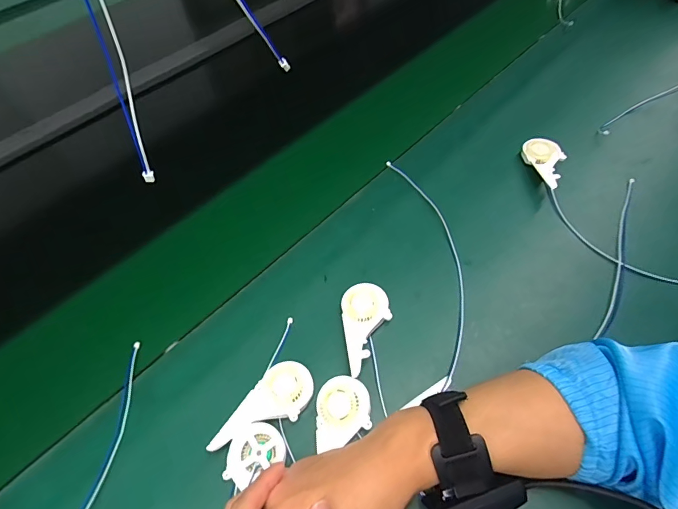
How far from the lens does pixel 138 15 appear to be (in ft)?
4.451

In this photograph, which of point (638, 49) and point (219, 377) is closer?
point (219, 377)

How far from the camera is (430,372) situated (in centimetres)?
34.8

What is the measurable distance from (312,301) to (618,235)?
0.338 metres

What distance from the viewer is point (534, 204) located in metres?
0.448

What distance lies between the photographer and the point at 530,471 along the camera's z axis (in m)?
0.257

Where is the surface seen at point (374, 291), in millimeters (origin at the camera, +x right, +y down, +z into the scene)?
(35, 37, 381)

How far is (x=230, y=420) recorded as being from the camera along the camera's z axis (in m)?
0.320

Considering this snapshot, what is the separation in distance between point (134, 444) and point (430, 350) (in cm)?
26.9

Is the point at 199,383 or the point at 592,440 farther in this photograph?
the point at 199,383

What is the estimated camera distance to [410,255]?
0.416 m

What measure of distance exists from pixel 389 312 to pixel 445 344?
0.195ft

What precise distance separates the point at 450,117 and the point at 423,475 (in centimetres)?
45.3

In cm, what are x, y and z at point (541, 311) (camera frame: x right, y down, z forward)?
(19.9, 5.6, 37.6)

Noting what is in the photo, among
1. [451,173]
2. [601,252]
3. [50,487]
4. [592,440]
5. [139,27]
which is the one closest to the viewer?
[592,440]

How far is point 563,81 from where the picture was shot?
609 millimetres

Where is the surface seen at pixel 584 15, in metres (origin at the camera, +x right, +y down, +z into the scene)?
(0.433, -0.421, 0.673)

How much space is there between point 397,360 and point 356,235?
0.144 metres

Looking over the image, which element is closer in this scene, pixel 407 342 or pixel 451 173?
pixel 407 342

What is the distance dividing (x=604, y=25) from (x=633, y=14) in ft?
0.210

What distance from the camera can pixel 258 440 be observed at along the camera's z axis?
0.315m

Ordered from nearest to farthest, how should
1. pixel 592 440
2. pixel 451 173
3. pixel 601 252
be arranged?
pixel 592 440 < pixel 601 252 < pixel 451 173

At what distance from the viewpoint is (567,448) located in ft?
0.828
